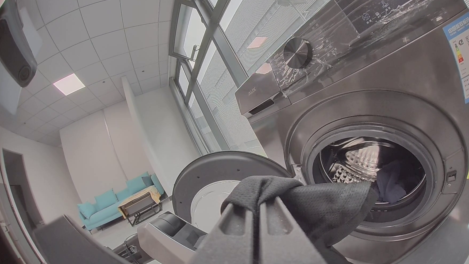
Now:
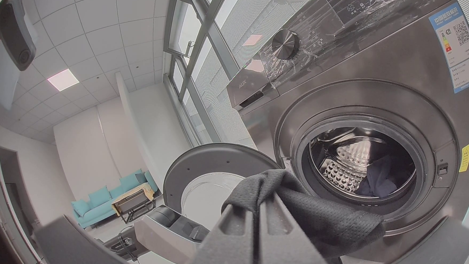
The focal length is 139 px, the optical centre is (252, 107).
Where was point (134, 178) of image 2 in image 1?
[141, 181]
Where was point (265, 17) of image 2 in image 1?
[270, 20]
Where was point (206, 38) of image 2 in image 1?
[211, 42]
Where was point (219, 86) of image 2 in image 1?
[224, 88]
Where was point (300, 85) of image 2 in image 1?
[313, 94]
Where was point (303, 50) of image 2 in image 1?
[316, 59]
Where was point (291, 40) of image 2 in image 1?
[303, 49]
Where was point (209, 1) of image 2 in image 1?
[213, 5]
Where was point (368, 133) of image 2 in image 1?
[377, 138]
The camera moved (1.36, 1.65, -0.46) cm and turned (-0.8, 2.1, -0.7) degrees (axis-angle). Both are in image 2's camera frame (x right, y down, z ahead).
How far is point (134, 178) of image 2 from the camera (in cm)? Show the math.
In image 1: (141, 181)
Lens distortion: too large to triangulate
Depth by eye: about 233.2 cm
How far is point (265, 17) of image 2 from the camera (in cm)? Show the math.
In image 1: (270, 20)
Lens distortion: too large to triangulate
Depth by eye: about 112.4 cm
